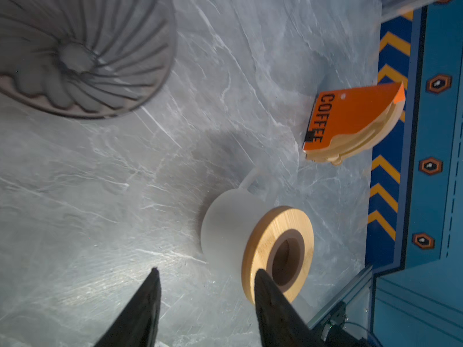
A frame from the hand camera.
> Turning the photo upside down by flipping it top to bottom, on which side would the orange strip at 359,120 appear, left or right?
Right.
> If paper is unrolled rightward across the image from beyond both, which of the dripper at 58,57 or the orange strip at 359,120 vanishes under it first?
The dripper.
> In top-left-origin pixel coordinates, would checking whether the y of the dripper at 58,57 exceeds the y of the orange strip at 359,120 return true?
No.
